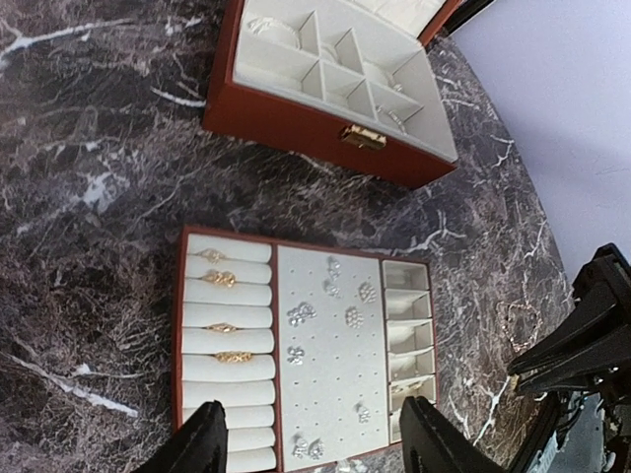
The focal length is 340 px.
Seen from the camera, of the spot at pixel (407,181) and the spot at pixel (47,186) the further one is the spot at pixel (407,181).
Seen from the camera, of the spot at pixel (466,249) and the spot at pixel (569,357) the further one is the spot at pixel (466,249).
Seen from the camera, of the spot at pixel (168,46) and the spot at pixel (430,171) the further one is the spot at pixel (430,171).
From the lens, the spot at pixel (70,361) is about 6 in away.
